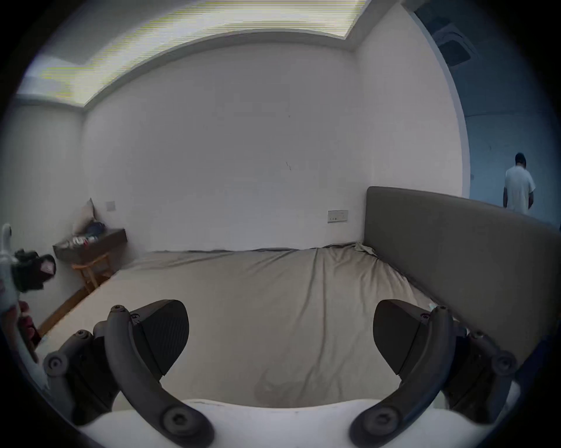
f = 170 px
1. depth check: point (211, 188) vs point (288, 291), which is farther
Point (211, 188)
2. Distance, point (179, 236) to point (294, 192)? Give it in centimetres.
100.5 centimeters
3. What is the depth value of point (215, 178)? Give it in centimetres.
113.9 centimeters
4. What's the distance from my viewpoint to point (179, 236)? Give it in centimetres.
122.1 centimeters
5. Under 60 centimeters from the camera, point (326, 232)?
No
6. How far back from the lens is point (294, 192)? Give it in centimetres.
121.2 centimeters
